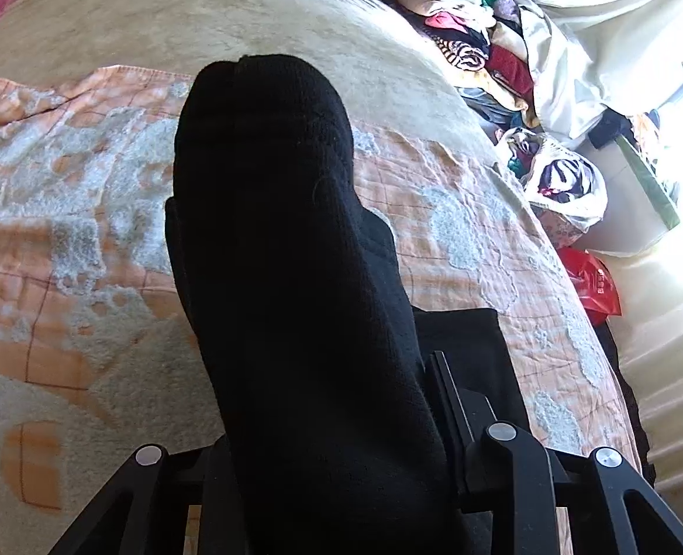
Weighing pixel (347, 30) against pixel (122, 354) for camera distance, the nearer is pixel (122, 354).
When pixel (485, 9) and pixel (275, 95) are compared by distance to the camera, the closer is pixel (275, 95).
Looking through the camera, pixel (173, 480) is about 0.068 m away.
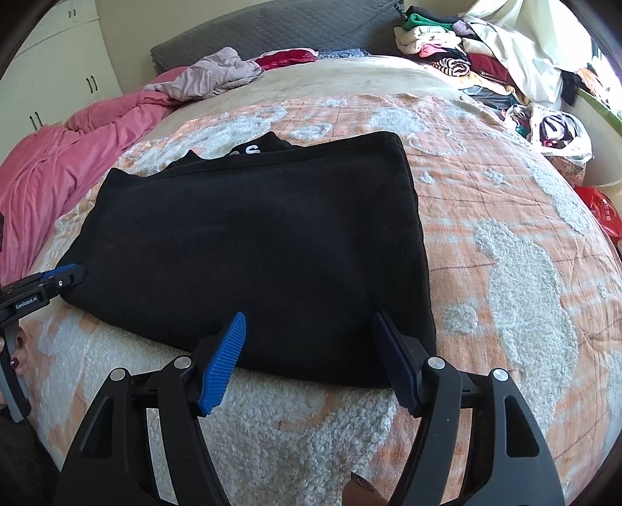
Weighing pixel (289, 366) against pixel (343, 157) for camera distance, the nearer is pixel (289, 366).
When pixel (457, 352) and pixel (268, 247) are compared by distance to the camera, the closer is pixel (457, 352).
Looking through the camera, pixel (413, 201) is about 0.151 m away.
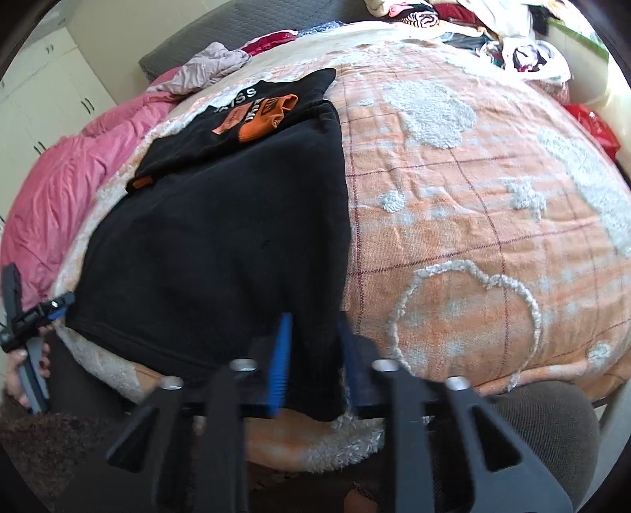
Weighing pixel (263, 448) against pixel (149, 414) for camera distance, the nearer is pixel (149, 414).
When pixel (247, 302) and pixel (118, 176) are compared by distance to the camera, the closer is pixel (247, 302).
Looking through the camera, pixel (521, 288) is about 0.090 m away.
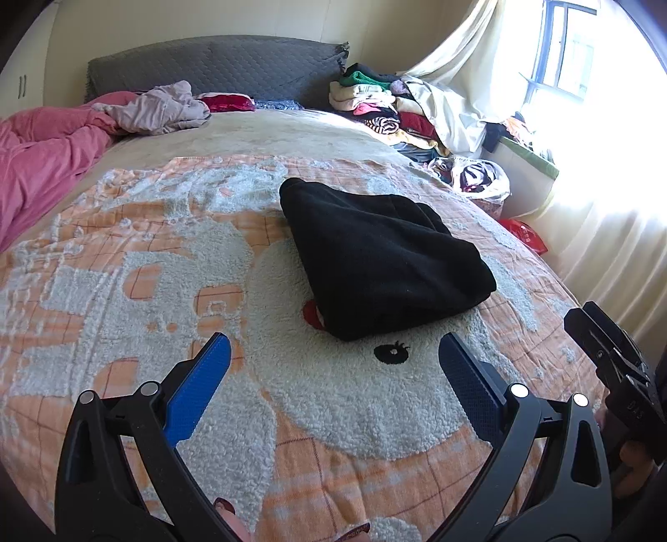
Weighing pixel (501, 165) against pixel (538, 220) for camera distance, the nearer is pixel (538, 220).
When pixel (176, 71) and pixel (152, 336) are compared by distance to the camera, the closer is pixel (152, 336).
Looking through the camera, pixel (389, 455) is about 0.143 m away.
